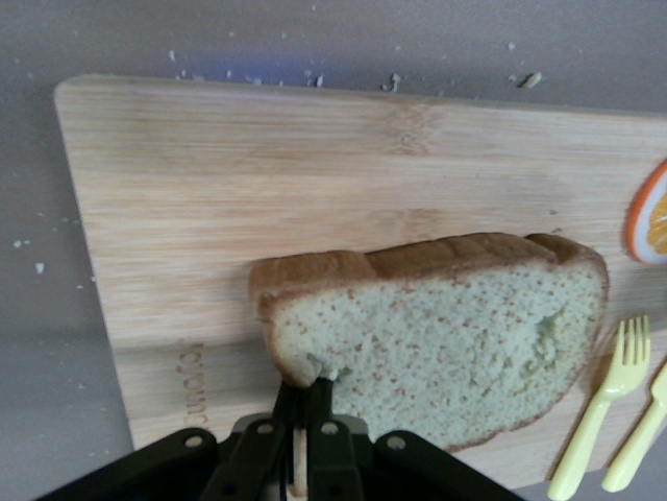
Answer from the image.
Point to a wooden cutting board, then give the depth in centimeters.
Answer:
(260, 189), 12.7 centimeters
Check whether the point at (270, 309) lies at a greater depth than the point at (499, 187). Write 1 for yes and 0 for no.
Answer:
0
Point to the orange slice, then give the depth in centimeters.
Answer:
(650, 214), 16.7 centimeters
